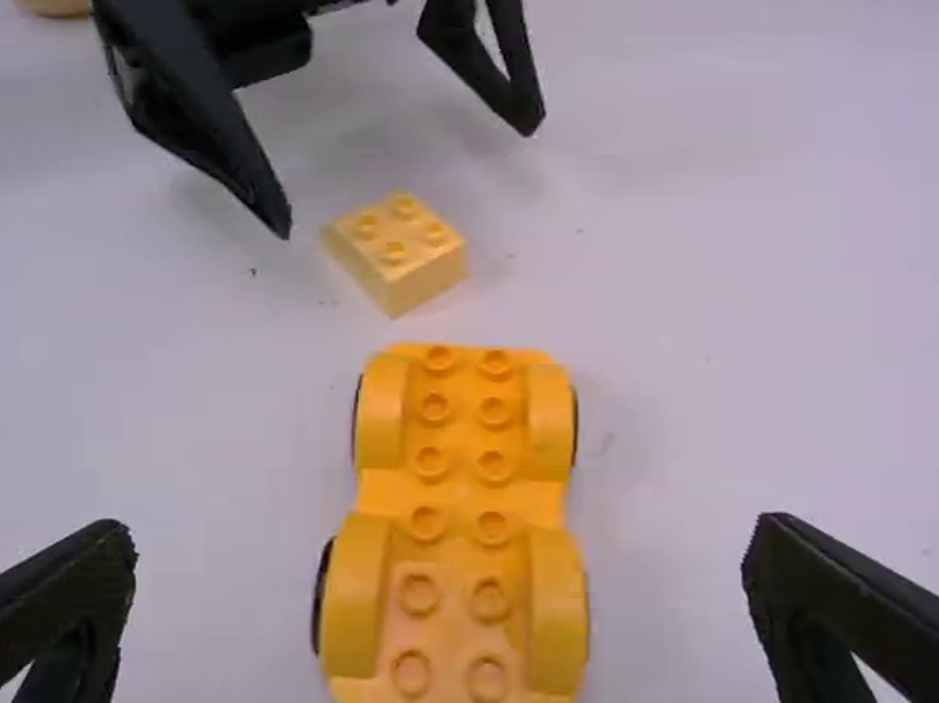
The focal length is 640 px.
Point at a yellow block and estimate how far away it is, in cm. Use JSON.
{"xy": [465, 612], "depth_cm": 14.0}
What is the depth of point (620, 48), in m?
0.343
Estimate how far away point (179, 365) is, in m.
0.210
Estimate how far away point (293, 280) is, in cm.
23.4
